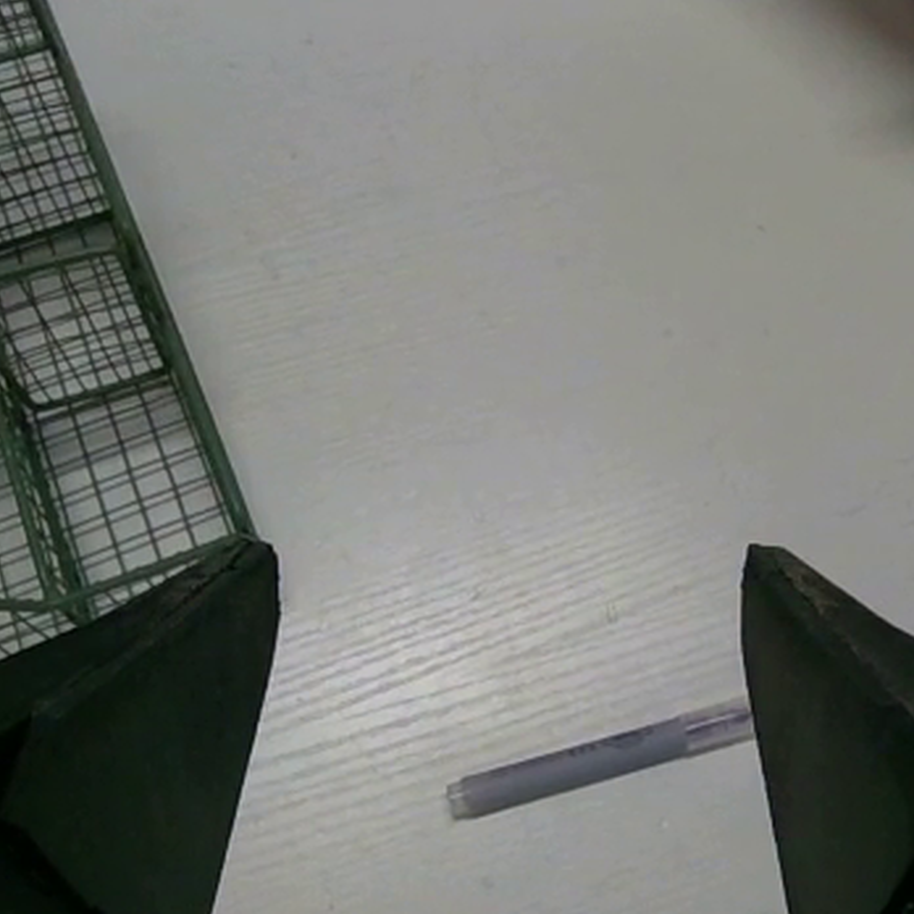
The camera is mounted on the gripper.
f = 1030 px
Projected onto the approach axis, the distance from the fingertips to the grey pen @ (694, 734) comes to 6.7 centimetres.
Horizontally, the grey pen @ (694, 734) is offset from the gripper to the right.
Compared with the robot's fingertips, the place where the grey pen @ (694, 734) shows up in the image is lower.
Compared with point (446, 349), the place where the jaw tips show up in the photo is lower.
